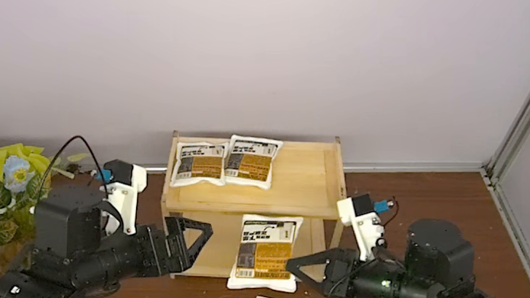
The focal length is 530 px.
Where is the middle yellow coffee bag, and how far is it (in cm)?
(250, 159), 93.0 cm
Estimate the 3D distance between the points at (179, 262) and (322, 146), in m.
0.471
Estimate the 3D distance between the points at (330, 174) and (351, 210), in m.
0.253
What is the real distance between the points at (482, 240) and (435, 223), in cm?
60.3
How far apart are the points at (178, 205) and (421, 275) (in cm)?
43.4
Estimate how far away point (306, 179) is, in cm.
91.9
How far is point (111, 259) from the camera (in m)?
0.606
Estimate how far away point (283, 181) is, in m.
0.914
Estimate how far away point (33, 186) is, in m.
0.881
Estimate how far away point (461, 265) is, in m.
0.564
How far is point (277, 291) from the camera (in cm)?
73.2
